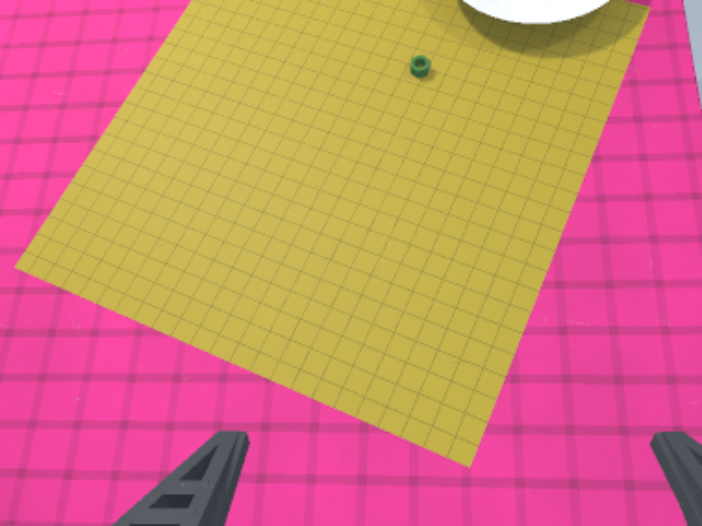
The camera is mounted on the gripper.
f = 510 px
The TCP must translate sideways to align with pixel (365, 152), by 4 cm to the left.
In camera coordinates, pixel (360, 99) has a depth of 36 cm.
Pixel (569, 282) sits 31 cm from the camera.
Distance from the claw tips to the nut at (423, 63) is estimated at 33 cm.
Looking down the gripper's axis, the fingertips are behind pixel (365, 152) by 27 cm.
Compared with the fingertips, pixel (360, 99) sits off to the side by 4 cm to the left.
